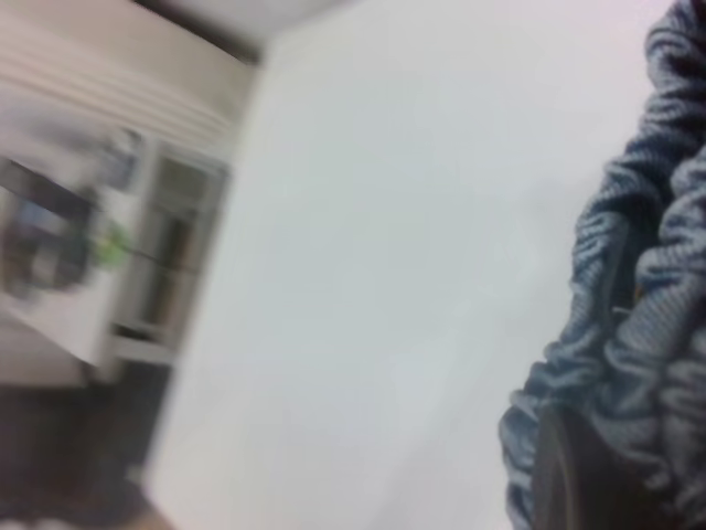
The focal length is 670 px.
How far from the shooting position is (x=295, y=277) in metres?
0.665

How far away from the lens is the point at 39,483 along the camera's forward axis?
1742mm

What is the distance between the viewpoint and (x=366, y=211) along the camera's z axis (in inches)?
23.42

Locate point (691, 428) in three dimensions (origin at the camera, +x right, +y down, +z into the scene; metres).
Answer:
(0.057, 0.026, 0.112)

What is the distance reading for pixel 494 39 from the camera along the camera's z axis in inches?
20.37

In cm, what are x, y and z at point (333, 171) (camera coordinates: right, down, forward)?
(-1.4, -9.7, 65.6)

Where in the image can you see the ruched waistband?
(651, 332)

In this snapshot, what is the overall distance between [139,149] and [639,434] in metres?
1.672

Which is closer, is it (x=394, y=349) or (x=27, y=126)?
(x=394, y=349)

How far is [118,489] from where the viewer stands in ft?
6.088

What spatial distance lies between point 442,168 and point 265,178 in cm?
29.7

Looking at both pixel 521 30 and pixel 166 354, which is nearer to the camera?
pixel 521 30

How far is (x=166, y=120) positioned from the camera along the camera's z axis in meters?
0.940

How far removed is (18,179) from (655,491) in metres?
2.258

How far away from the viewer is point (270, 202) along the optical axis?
0.746 m

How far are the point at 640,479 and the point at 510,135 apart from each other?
15.44 inches

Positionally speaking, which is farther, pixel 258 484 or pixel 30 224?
pixel 30 224

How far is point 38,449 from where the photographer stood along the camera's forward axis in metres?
1.734
